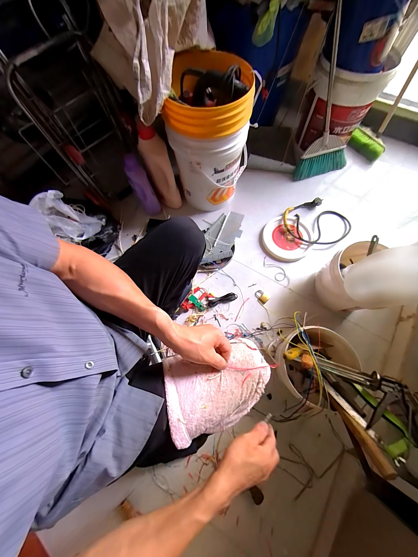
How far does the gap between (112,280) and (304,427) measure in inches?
29.70

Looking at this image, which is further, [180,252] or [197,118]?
[197,118]

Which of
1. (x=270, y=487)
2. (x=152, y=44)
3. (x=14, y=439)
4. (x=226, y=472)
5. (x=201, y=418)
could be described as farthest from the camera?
(x=270, y=487)

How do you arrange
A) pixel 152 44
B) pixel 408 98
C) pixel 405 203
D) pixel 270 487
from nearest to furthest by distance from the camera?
pixel 152 44
pixel 270 487
pixel 408 98
pixel 405 203

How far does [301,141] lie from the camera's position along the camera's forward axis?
108.1 centimetres

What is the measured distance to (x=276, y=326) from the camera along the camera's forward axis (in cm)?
79.8

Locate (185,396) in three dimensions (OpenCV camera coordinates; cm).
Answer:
(-4.5, 22.1, 38.1)

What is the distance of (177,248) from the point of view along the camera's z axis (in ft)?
1.429

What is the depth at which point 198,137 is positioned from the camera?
651 millimetres

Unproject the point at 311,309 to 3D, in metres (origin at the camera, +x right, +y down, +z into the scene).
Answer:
(0.406, 0.123, 0.811)

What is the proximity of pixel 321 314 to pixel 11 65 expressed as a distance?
125.2 cm

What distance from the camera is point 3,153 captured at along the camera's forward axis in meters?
0.724

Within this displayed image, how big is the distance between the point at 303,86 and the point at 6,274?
1367 mm

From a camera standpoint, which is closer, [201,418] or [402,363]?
[201,418]

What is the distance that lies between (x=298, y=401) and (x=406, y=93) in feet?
4.898

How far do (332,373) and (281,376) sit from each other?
148mm

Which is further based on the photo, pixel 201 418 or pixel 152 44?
pixel 152 44

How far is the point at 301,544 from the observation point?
0.578 metres

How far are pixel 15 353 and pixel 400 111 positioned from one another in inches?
67.93

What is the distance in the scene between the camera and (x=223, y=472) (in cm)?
33.3

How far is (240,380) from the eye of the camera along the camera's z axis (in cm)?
41.8

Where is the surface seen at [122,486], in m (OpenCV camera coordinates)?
(-0.273, 0.660, 0.645)

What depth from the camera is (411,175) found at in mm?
1263
